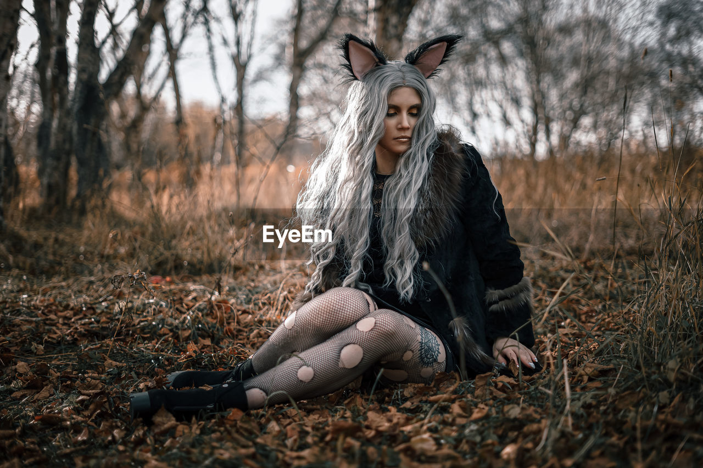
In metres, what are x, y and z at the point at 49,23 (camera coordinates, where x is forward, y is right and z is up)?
(4.51, -2.99, 2.08)

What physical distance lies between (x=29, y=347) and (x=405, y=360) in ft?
6.43

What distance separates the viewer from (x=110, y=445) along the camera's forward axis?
1521mm

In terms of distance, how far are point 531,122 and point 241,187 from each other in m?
3.75

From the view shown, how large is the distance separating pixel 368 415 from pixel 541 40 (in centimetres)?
606

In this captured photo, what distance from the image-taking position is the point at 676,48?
13.9ft

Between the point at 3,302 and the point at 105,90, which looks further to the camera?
the point at 105,90

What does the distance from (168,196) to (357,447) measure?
3.30 m

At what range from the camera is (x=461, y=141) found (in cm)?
209

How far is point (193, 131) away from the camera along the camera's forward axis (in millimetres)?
9383

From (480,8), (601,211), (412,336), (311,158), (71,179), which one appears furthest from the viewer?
(480,8)

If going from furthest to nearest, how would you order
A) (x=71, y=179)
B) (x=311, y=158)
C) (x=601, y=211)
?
(x=71, y=179)
(x=601, y=211)
(x=311, y=158)

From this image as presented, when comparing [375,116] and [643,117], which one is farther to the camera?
[643,117]

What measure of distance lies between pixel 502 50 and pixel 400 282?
6.21 m

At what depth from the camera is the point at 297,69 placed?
8.34m

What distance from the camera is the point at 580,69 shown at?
6.07 metres

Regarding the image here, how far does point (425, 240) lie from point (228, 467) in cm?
112

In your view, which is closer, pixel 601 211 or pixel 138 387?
pixel 138 387

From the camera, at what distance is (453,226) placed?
1.94 meters

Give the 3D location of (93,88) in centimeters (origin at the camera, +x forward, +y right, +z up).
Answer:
(484, -275, 155)

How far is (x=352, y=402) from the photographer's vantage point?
1.73 m

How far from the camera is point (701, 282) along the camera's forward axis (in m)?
1.59

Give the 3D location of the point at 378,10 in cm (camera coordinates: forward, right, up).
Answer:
(462, 28, 227)
